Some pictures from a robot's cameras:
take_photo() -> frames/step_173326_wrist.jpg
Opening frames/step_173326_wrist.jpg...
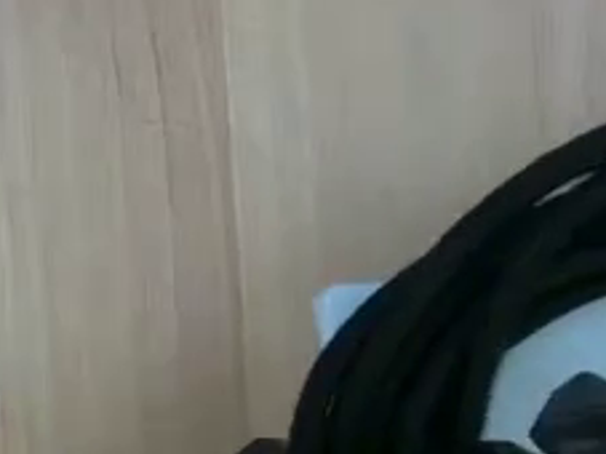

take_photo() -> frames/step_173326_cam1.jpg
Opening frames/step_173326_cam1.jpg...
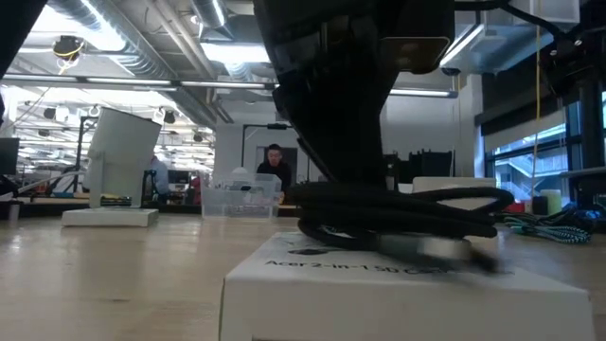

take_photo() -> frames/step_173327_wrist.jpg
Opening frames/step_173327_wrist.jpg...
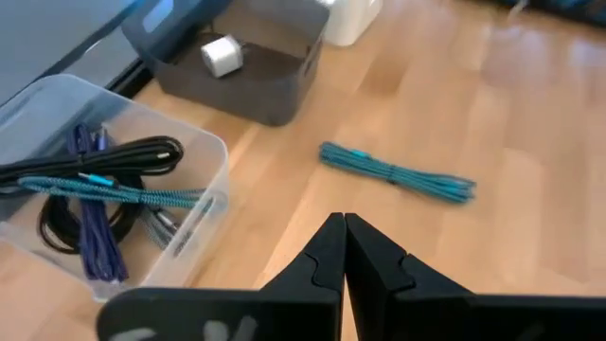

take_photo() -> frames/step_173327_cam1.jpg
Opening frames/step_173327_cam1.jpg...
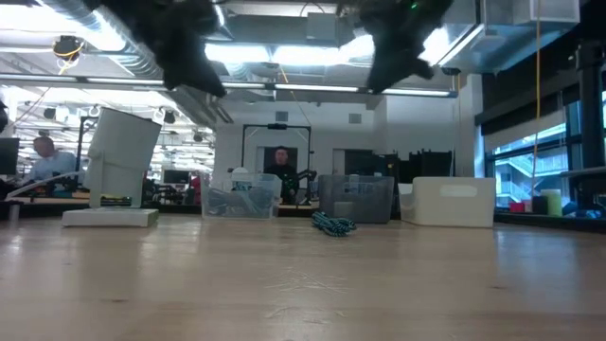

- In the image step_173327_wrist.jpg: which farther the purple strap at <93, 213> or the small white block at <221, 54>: small white block
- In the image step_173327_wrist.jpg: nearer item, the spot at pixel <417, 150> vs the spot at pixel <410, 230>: spot at pixel <410, 230>
